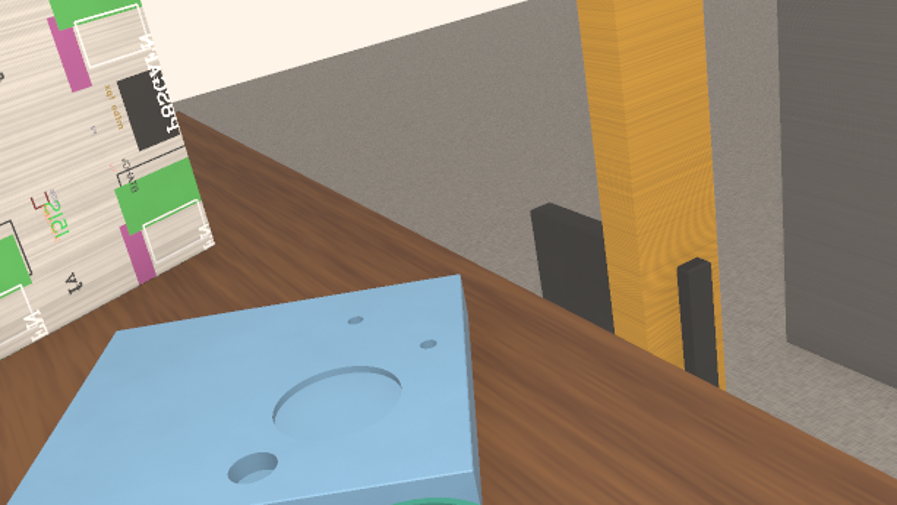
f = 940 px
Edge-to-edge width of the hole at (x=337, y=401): 0.054m
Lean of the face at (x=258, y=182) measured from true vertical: 90 degrees
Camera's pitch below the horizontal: 24 degrees
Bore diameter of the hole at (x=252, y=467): 0.019m
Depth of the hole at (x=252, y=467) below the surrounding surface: 0.008m
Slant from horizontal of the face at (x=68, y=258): 90 degrees
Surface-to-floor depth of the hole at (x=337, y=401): 0.003m
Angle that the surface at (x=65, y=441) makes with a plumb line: 90 degrees
